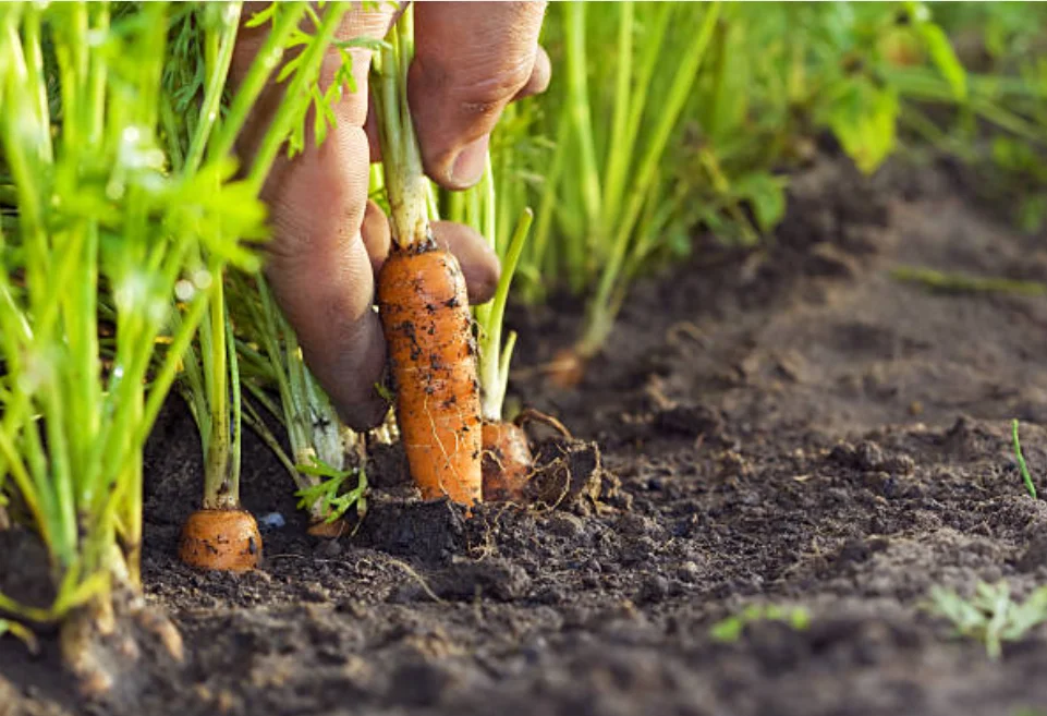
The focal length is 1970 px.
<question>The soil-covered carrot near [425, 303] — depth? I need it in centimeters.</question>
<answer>41.3 cm.</answer>
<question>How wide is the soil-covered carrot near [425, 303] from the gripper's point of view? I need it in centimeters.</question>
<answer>Close to 1.8 cm.</answer>
